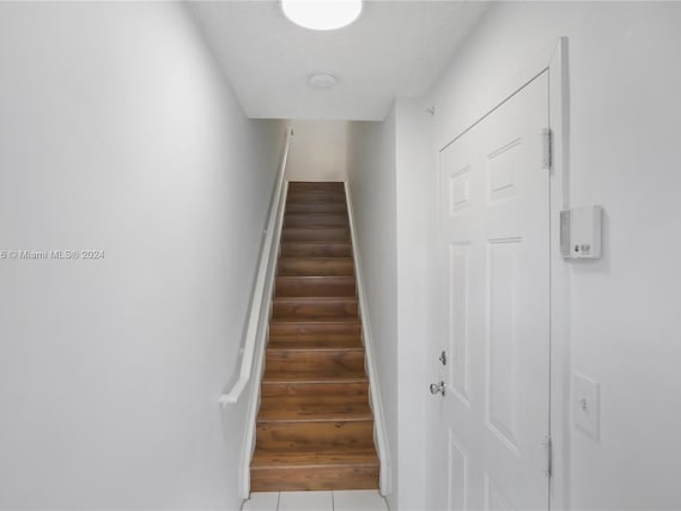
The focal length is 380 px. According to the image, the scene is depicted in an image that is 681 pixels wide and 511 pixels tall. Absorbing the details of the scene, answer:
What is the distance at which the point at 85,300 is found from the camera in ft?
2.20

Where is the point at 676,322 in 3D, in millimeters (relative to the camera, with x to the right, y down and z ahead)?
(538, 107, 616)

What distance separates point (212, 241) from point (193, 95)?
0.55m

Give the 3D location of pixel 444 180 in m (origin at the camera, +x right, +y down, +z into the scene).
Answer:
(0.45, -0.32, 1.63)

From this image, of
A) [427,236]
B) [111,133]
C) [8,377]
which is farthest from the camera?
[427,236]

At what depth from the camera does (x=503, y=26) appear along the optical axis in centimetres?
114

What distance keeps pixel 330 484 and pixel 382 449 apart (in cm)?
39

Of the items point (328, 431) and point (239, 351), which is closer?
point (239, 351)

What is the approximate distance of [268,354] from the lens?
9.39 ft

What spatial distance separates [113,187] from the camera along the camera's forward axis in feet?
2.50

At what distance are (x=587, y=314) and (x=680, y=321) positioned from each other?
0.20 m

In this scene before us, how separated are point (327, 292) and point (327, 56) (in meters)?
2.36

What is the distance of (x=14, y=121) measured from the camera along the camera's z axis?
1.72ft

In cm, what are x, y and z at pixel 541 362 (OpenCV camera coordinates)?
(50, 27, 96)

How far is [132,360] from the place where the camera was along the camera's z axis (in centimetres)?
84

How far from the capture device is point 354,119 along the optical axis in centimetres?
228

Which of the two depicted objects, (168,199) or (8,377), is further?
(168,199)

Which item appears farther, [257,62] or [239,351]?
[239,351]

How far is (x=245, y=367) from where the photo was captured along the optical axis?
187 centimetres

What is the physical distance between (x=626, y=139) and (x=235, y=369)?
1829 millimetres

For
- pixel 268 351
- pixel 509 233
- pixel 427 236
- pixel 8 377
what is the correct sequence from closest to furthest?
pixel 8 377 < pixel 509 233 < pixel 427 236 < pixel 268 351

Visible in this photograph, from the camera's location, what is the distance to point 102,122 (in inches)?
28.4

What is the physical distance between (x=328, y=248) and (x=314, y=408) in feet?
5.66
